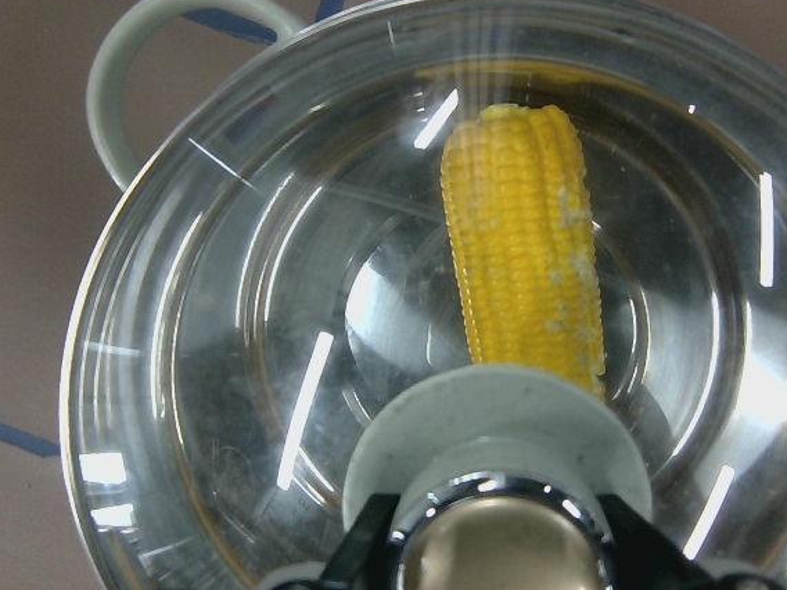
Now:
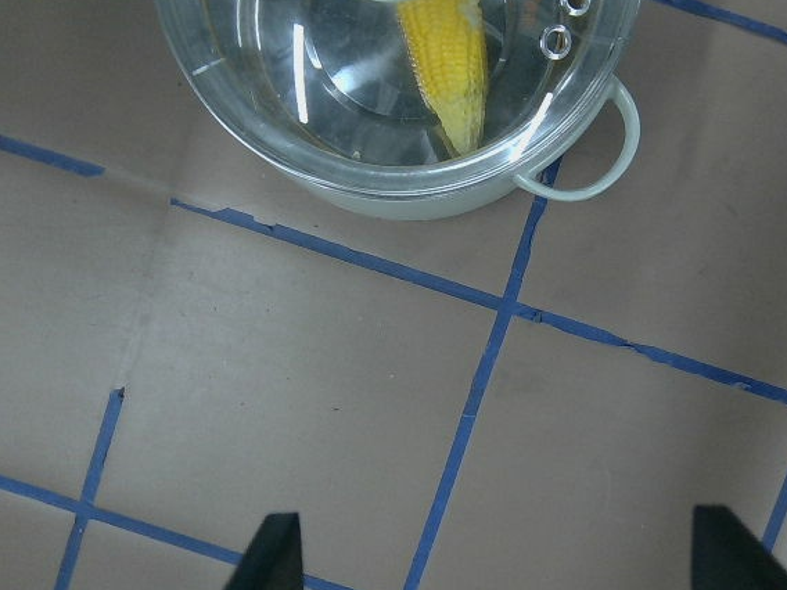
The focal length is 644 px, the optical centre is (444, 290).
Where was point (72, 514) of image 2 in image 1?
out of view
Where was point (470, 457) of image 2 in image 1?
out of view
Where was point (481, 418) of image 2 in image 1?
out of view
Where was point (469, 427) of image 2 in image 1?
out of view
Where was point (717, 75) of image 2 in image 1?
out of view
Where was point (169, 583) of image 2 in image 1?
out of view
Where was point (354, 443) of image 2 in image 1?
out of view
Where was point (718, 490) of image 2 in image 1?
out of view
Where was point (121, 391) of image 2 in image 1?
out of view
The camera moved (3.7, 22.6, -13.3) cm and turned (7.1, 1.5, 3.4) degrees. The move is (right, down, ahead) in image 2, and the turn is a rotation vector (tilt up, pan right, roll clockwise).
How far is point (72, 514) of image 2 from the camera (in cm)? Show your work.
Same point in image 1: out of view, so can't triangulate
Depth by eye: about 46.4 cm
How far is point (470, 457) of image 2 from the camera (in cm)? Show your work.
Same point in image 1: out of view, so can't triangulate
Depth by eye: about 46.3 cm
